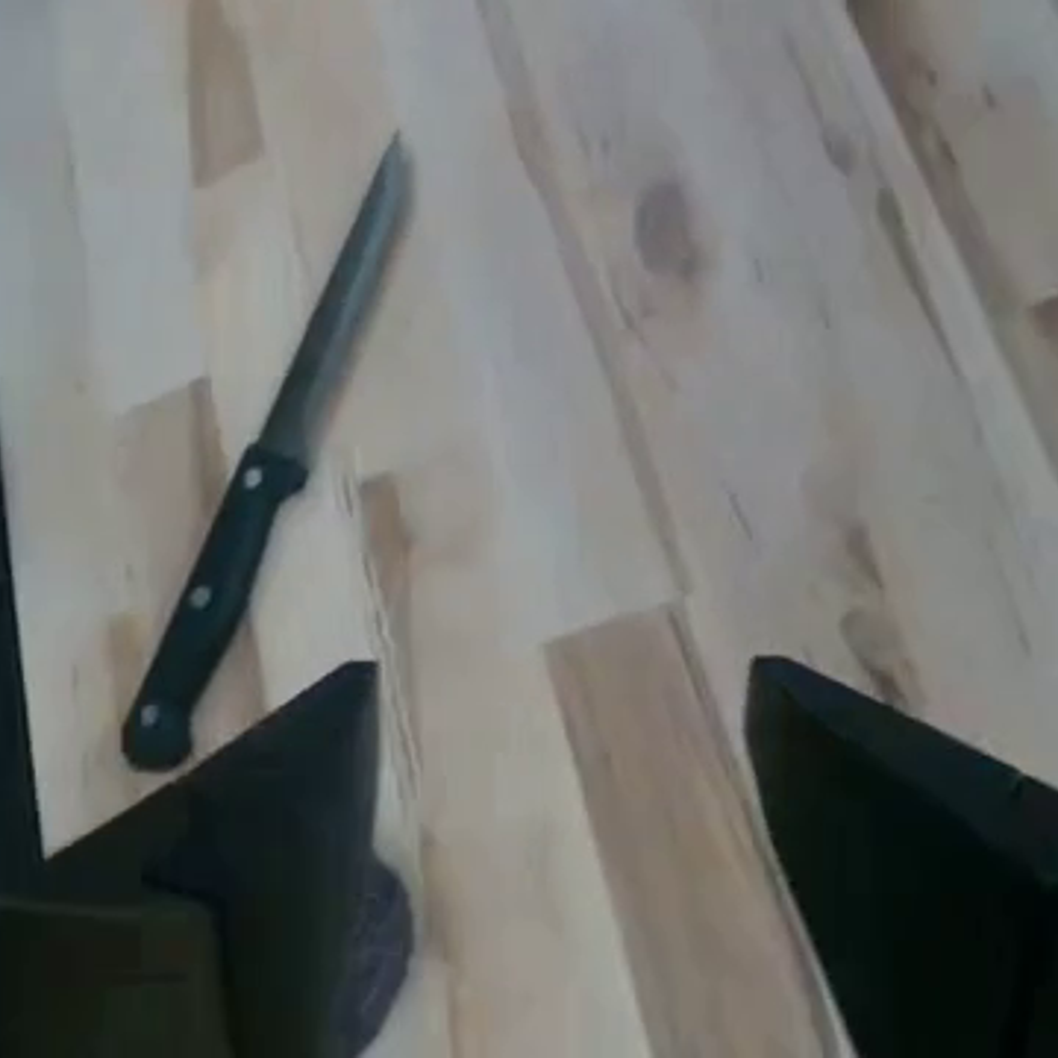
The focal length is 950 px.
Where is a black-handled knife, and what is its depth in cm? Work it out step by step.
Position in the image: (277, 459)
Edge pixels: (144, 767), (405, 159)
Apparent span = sqrt((405 - 144)^2 + (767 - 159)^2) = 662 px
Actual span ≈ 20.9 cm
Depth = focal length * actual span / apparent span = 950 * 20.9 / 662 = 30.0 cm
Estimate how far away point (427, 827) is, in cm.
26.6
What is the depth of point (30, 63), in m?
0.385
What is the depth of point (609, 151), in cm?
28.0
